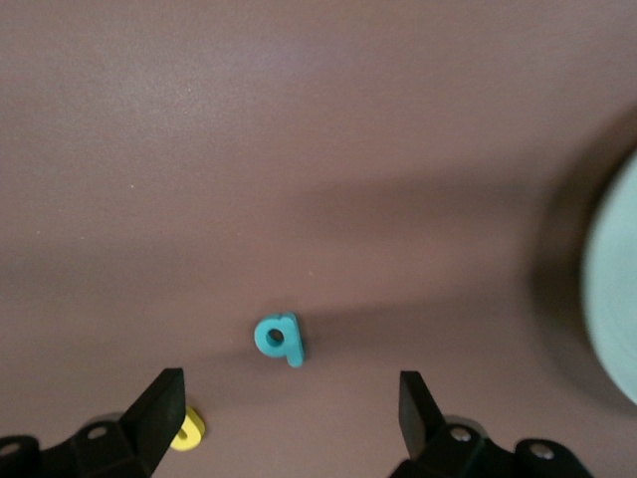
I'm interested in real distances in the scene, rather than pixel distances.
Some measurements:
est. distance the spot at pixel [358, 224] to the spot at pixel [187, 49]:
12.4 centimetres
green plate position in the image:
[612, 289]
